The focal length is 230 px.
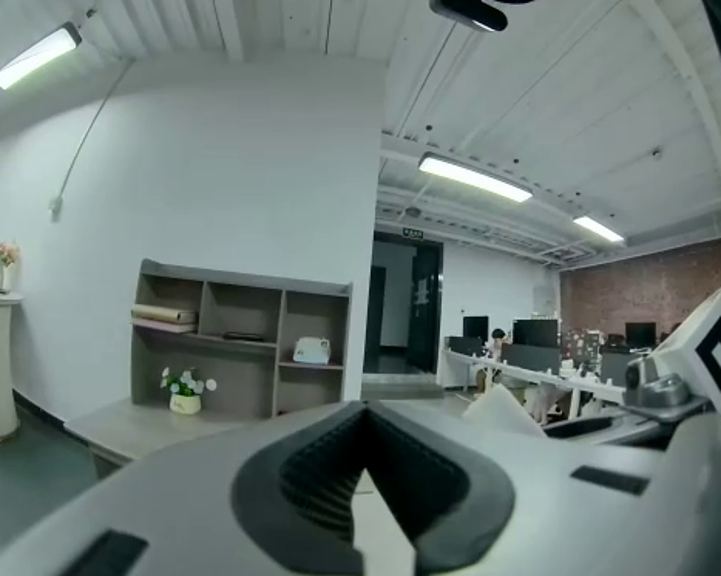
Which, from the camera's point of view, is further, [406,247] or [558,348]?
[406,247]

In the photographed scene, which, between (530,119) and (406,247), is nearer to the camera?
(530,119)

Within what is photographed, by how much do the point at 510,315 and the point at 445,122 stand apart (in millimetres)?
4772

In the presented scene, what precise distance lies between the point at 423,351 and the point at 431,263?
6.639 ft

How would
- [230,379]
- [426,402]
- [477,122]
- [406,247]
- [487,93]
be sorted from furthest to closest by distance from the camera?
1. [406,247]
2. [426,402]
3. [477,122]
4. [487,93]
5. [230,379]

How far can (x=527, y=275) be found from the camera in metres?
5.42

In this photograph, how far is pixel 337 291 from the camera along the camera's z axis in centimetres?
119.4

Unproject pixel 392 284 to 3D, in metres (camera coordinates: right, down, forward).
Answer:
(0.738, -0.071, 5.221)

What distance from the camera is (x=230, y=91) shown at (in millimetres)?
1276

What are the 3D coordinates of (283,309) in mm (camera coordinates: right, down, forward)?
(-367, 102, 1068)

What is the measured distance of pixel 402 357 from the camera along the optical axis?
199.56 inches

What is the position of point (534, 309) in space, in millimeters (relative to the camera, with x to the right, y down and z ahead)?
(4681, 572, 5327)

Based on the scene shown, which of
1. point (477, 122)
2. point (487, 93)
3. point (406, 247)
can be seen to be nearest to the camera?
point (487, 93)

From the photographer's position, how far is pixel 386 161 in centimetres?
308.3

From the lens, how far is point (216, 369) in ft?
3.58

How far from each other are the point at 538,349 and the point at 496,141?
8.965ft

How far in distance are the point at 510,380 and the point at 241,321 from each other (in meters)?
3.90

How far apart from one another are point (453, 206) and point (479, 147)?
141.1 cm

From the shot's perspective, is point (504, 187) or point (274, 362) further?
point (504, 187)

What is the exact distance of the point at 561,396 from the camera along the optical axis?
8.035 ft

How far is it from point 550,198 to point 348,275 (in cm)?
405.5

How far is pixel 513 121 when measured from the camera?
1985 millimetres

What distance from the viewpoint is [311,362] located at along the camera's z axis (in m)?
1.09
